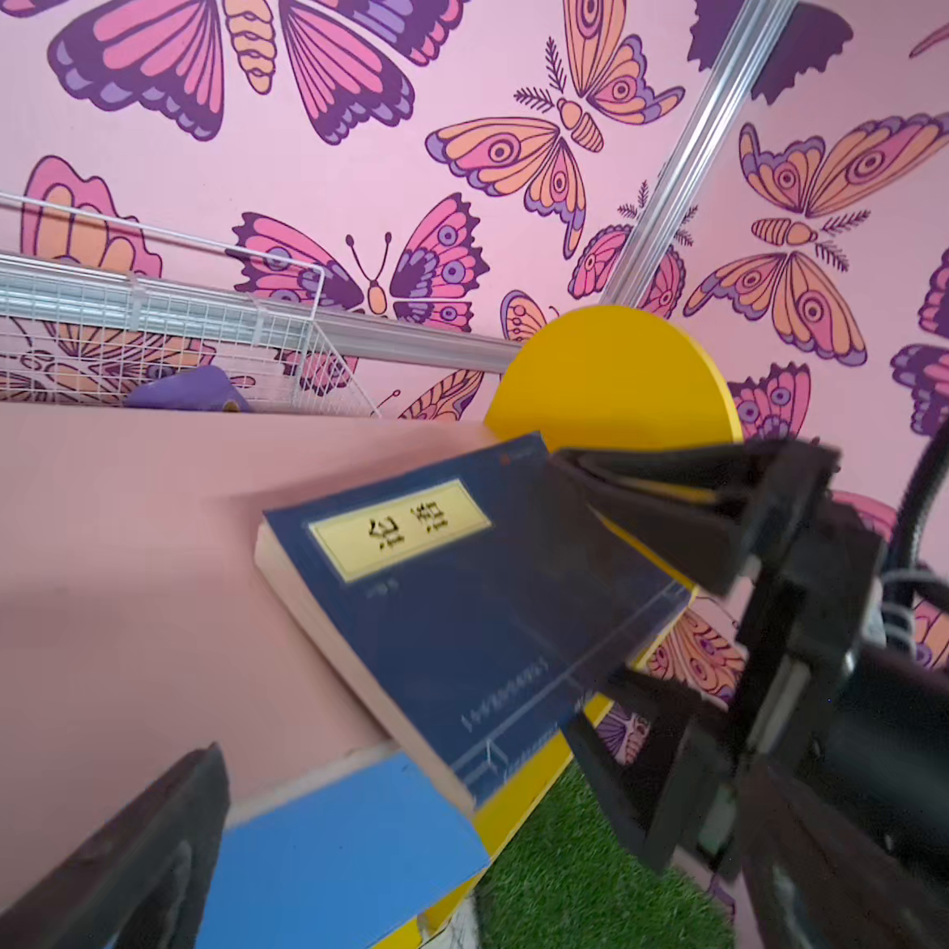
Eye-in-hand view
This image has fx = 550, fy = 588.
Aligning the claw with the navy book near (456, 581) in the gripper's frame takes 1 centimeter to the left and 6 centimeters down.
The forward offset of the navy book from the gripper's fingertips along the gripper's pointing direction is 13 centimeters.
